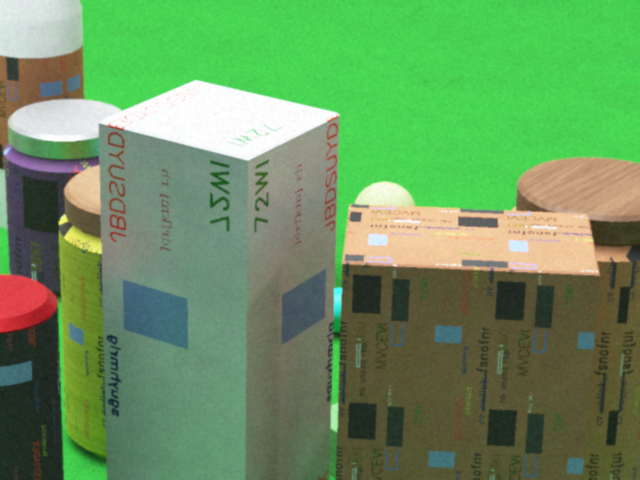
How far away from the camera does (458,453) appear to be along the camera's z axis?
748 mm

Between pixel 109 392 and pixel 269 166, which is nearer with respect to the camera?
pixel 269 166

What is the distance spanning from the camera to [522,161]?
1328mm

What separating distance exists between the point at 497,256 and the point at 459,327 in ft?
0.10

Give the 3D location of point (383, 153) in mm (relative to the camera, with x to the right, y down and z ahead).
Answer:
(45, -61, 1336)

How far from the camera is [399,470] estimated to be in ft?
2.47

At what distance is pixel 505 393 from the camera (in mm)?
736

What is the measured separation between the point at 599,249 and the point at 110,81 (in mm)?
703

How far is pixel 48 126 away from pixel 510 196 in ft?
1.12

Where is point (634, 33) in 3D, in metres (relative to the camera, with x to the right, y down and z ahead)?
(0.271, -0.178, 1.628)

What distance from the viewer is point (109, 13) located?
1648 millimetres

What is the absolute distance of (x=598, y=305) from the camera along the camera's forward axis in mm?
851

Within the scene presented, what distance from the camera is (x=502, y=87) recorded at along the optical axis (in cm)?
148.1

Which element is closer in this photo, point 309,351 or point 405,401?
point 405,401

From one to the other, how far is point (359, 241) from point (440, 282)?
0.04 metres

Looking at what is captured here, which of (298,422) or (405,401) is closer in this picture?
(405,401)

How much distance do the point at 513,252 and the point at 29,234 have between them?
0.43 metres

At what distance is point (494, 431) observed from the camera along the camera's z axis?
743 mm

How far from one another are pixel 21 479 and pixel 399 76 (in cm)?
77.5

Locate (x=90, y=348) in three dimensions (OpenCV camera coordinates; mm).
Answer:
(-109, 52, 899)

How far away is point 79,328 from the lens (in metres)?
0.90
